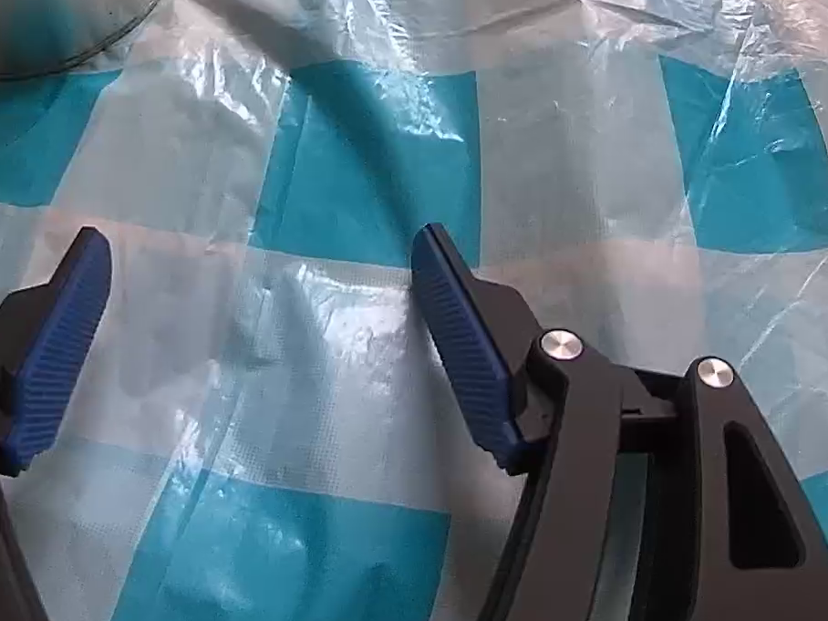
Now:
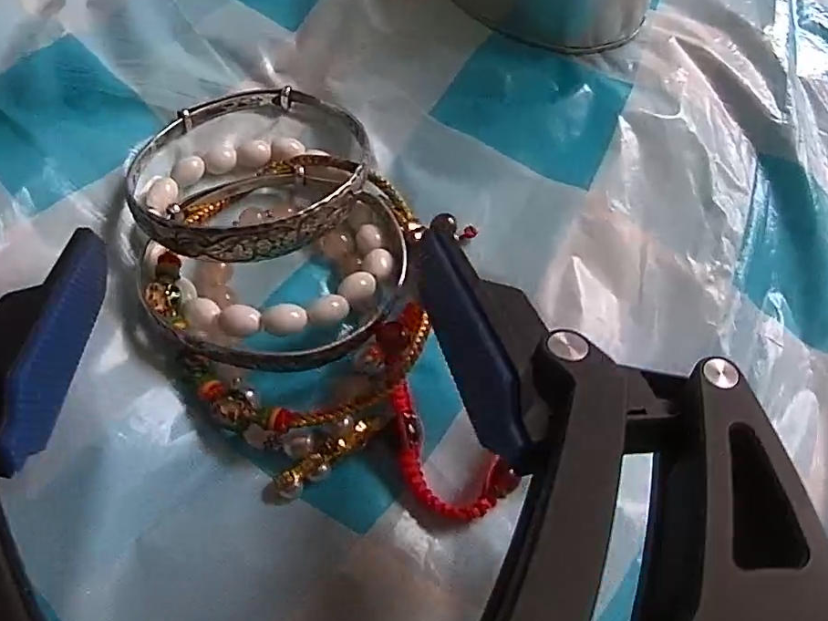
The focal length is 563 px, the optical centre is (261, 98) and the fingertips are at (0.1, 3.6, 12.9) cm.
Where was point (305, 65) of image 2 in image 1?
out of view
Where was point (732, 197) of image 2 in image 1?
[241, 141]
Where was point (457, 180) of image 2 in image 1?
out of view
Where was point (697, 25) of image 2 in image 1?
out of view
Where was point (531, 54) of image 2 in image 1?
[29, 87]
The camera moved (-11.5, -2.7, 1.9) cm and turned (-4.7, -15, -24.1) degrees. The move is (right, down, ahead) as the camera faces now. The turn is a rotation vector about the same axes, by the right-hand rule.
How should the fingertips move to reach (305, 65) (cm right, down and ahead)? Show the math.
In image 1: out of view, so can't triangulate
Depth by eye ≈ 18.0 cm
Right of the camera = (x - centre x) * depth / focal length = (305 - 261) * 18.0 / 563 = 1.4 cm
Down from the camera = (y - centre y) * depth / focal length = (65 - 98) * 18.0 / 563 = -1.1 cm
Offset = (right, down, depth) - fingertips = (1.4, -1.1, 18.0) - (0.1, 3.6, 12.9) = (1.3, -4.7, 5.1) cm
Is that point where the fingertips would close? no
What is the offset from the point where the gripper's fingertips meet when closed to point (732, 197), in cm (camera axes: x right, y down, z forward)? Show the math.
In image 1: (241, 141)
Lens distortion: too large to triangulate
Depth by eye ≈ 12.7 cm
Right of the camera ≈ 14.7 cm
Down from the camera ≈ 3.1 cm
Offset = (right, down, depth) - fingertips = (14.7, 3.1, 12.7) - (0.1, 3.6, 12.9) = (14.6, -0.5, -0.2) cm
Is that point where the fingertips would close? no
